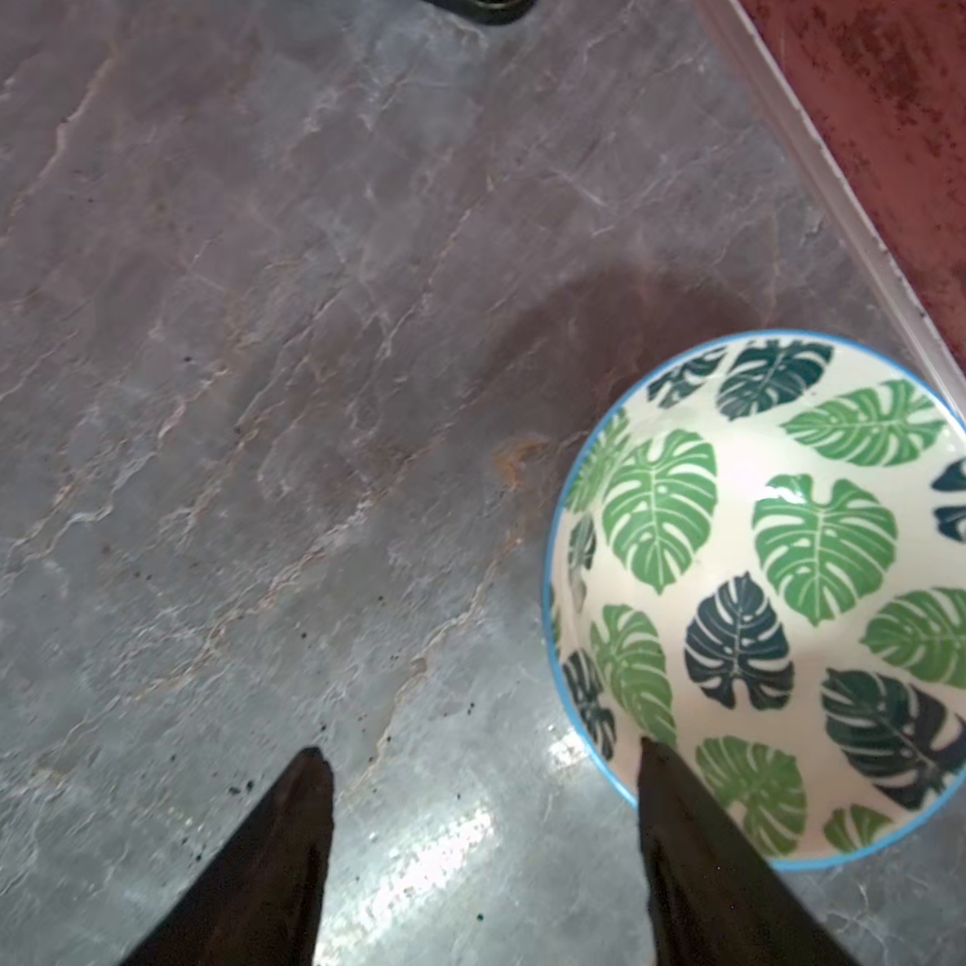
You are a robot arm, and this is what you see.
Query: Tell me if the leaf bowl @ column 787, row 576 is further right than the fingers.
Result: yes
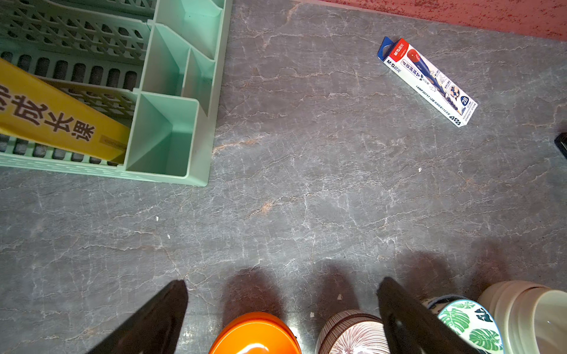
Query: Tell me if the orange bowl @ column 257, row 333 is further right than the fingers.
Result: no
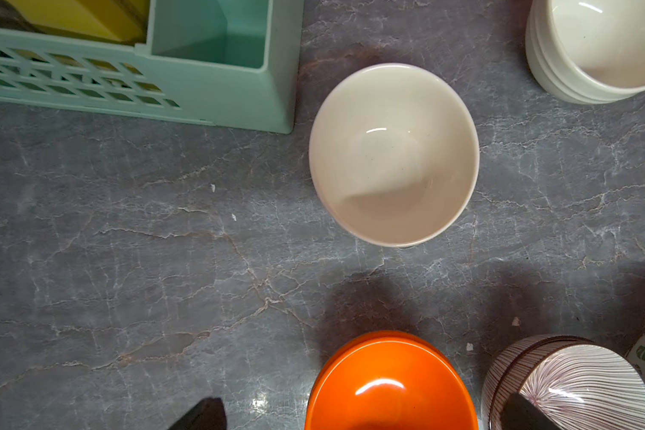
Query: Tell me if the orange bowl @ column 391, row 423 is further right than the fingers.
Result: yes
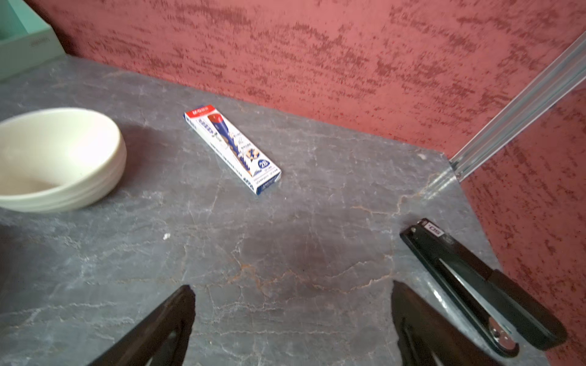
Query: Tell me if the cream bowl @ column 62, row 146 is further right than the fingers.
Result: no
